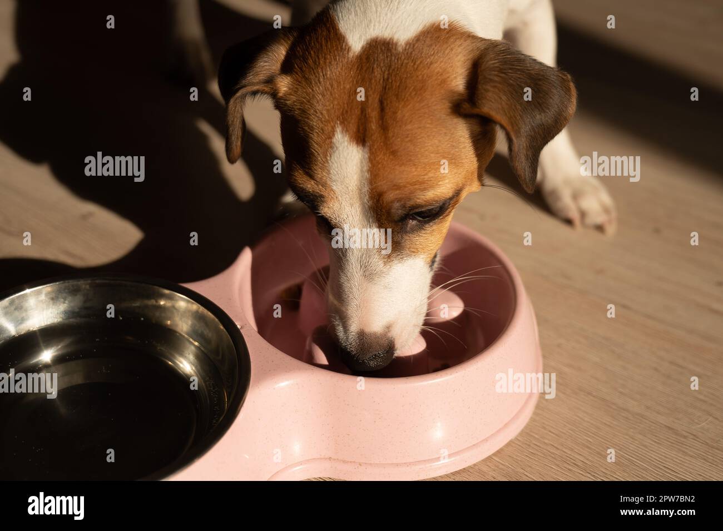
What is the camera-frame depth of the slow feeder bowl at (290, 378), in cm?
62.0
